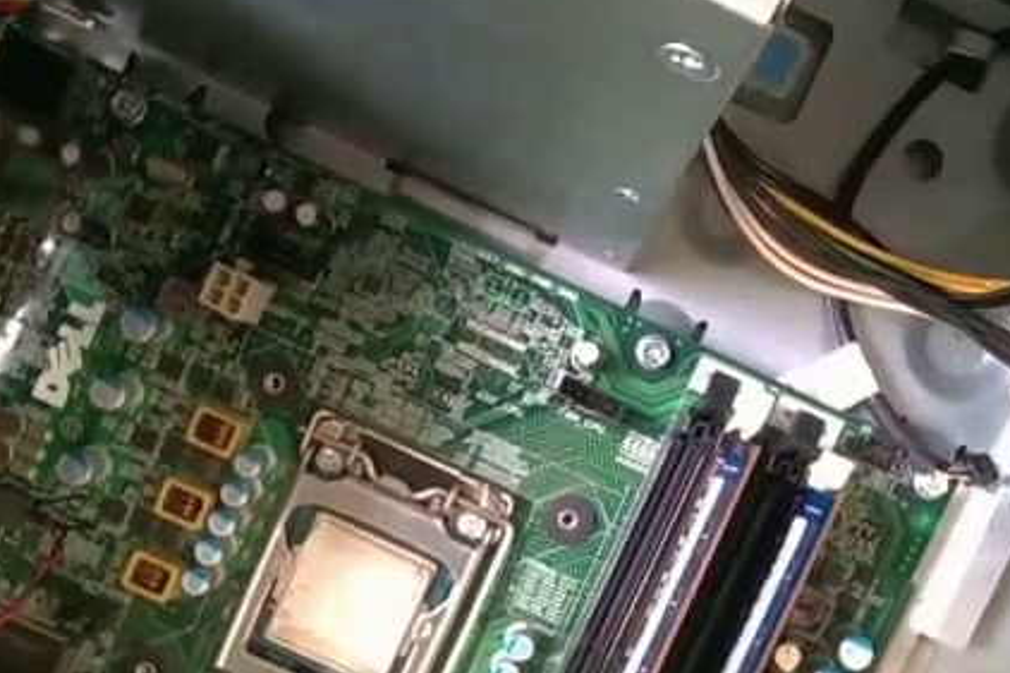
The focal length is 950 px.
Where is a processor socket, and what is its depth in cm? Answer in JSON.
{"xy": [376, 578], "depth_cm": 21.6}
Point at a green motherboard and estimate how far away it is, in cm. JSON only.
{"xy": [274, 487], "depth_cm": 21.6}
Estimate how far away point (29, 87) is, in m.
0.200
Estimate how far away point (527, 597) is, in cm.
22.2
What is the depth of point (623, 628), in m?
0.216
